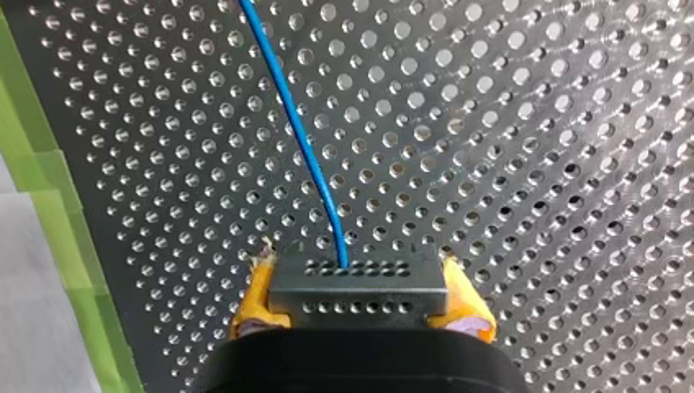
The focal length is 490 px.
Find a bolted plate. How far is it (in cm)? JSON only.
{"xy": [498, 112], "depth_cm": 28.8}
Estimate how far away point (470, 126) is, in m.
0.294
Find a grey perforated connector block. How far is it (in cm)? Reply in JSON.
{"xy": [382, 293], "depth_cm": 11.1}
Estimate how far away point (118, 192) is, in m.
0.358
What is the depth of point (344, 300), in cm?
11.2
